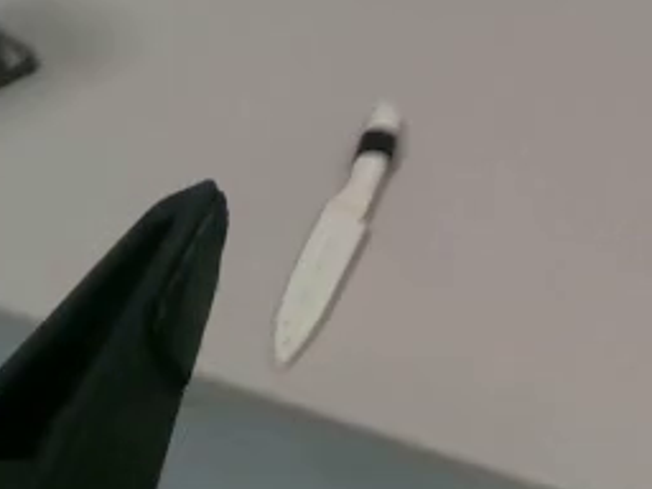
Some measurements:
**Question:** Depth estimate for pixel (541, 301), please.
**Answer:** 40.5 centimeters

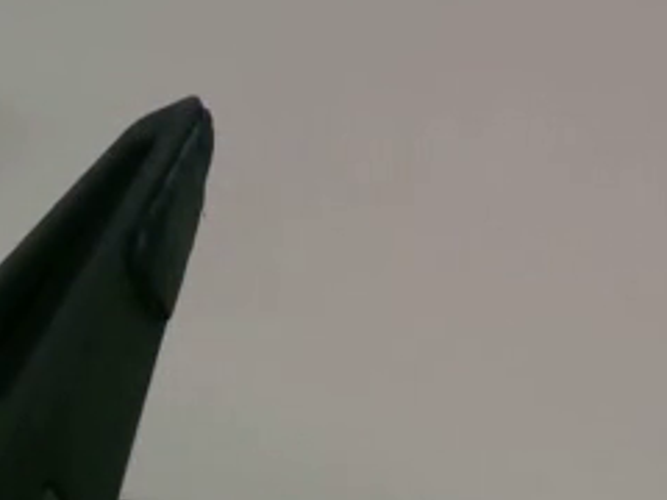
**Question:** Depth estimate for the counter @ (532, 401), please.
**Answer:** 36.8 centimeters

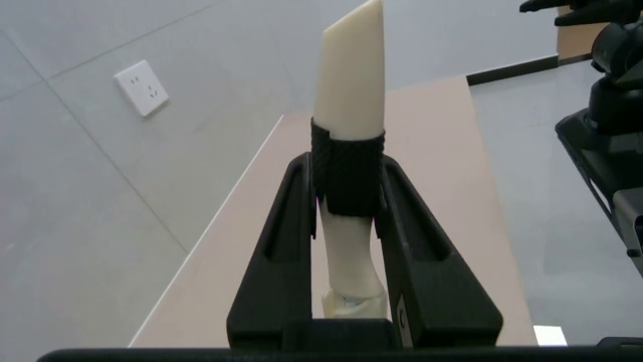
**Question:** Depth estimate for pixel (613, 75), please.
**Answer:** 47.2 centimeters

